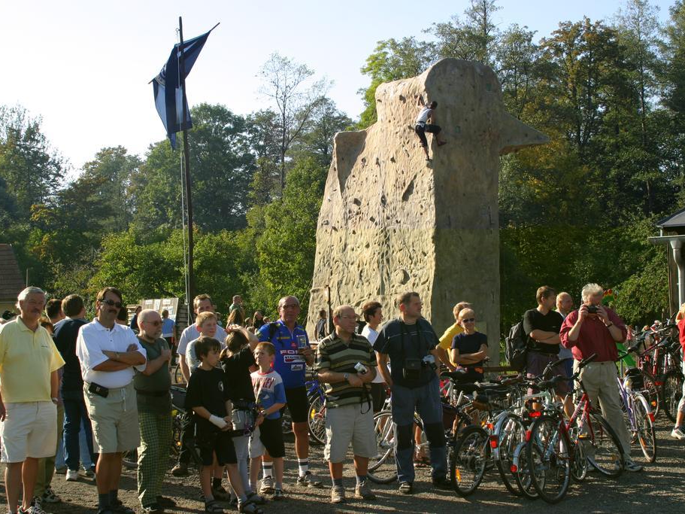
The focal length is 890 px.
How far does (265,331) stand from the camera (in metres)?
8.95

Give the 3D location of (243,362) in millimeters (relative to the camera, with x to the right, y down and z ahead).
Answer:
(-895, 950, 8005)

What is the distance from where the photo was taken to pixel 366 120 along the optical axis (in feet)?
131

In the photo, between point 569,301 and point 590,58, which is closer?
point 569,301

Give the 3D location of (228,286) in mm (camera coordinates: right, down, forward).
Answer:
(-5287, 1366, 41323)

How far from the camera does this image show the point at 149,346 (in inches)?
311

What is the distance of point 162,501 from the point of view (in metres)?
7.93

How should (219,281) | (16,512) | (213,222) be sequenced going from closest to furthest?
(16,512) < (219,281) < (213,222)

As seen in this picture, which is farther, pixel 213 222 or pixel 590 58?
pixel 213 222

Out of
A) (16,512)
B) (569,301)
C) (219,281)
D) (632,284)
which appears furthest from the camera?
(219,281)

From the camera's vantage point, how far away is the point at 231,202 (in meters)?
66.3

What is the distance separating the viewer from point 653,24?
4585 centimetres

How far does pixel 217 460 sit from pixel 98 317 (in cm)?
160

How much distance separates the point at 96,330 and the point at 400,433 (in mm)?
2956

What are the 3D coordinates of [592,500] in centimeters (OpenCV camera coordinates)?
(225, 218, 792)

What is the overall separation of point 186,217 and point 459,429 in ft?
180

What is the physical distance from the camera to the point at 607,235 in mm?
37542

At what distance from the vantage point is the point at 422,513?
24.8 ft

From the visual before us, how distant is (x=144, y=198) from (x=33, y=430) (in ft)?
215

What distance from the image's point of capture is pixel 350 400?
8148mm

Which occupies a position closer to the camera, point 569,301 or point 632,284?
point 569,301

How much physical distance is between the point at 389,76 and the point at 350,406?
35413mm

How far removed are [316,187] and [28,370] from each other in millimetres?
32083
